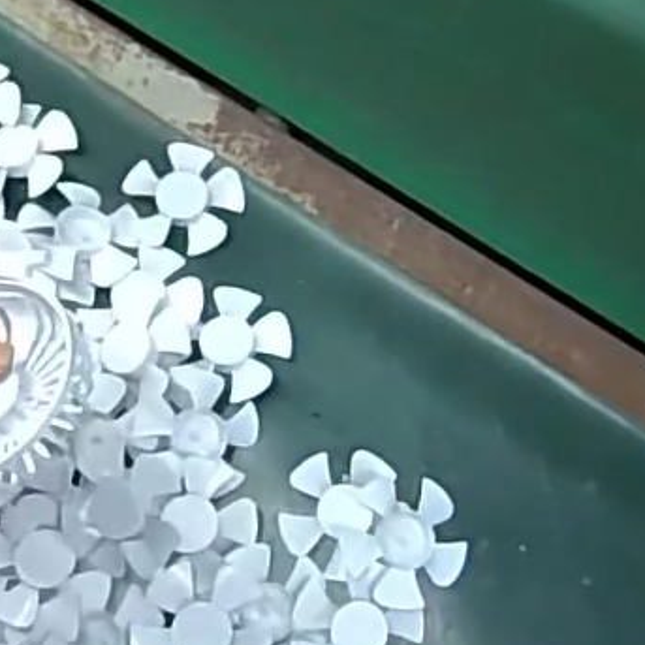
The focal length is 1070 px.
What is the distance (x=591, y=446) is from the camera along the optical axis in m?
0.63

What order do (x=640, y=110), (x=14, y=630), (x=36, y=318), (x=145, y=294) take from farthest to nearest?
(x=640, y=110)
(x=145, y=294)
(x=14, y=630)
(x=36, y=318)

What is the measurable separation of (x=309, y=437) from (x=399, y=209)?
164 mm

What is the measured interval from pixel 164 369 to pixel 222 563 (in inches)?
4.63

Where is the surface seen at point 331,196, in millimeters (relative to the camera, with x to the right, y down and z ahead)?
(6, -82, 699)

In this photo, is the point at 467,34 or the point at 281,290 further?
the point at 467,34

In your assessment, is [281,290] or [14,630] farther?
[281,290]

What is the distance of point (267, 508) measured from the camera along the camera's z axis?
2.052ft

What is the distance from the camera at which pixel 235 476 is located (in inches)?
24.72

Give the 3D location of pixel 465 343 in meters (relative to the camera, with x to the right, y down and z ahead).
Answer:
(0.087, 0.013, 0.645)

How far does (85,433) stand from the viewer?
0.62m

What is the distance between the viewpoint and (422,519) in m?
0.62

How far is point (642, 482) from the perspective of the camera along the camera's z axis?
62.4 cm

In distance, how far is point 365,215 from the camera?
69.5 cm

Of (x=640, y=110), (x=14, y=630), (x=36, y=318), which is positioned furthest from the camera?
(x=640, y=110)

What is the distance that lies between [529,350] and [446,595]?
15.7 centimetres

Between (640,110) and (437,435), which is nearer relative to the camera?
(437,435)

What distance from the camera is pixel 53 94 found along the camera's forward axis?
0.71 m

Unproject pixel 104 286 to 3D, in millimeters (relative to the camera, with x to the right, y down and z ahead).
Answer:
(-134, -22, 665)

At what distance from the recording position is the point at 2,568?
0.61 meters

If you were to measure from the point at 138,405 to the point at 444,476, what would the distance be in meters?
0.18

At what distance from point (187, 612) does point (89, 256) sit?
226mm

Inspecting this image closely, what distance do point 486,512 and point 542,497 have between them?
3.5 cm
